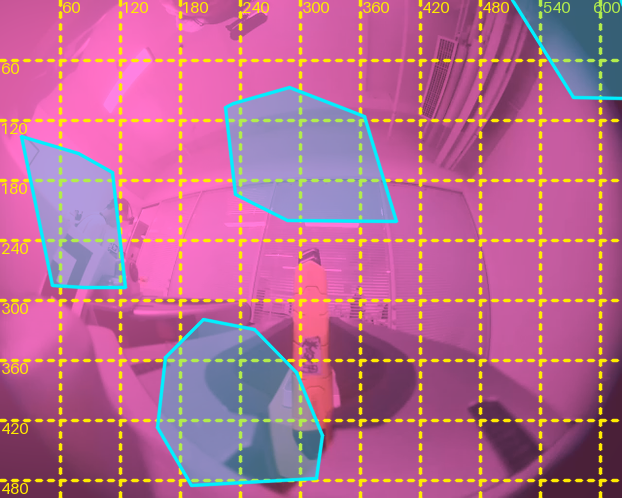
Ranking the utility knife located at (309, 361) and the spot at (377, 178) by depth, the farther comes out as the spot at (377, 178).
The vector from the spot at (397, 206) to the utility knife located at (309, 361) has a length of 144 cm.
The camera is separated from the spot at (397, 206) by 121 cm.
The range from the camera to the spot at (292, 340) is 10 cm.
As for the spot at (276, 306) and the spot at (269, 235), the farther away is the spot at (269, 235).
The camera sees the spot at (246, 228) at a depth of 131 cm.
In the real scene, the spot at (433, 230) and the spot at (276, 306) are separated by 150 cm, point to point.
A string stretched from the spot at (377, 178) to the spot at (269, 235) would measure 119 cm.
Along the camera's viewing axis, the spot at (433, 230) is 110 cm out.
